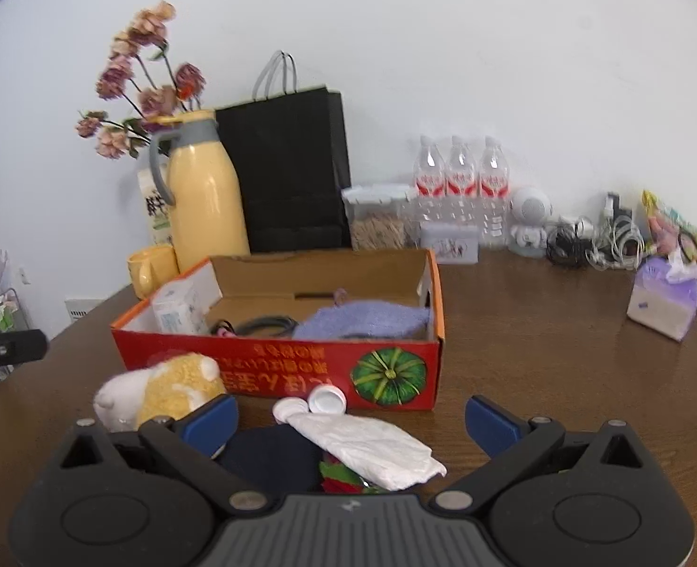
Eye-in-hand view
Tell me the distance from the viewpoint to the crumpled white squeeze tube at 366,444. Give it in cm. 19.9 cm
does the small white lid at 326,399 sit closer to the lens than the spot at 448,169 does Yes
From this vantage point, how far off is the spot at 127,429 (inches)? 8.6 in
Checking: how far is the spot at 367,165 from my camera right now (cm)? 70.6 cm
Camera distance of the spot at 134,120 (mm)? 620 mm
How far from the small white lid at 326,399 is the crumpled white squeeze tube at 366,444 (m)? 0.080 m
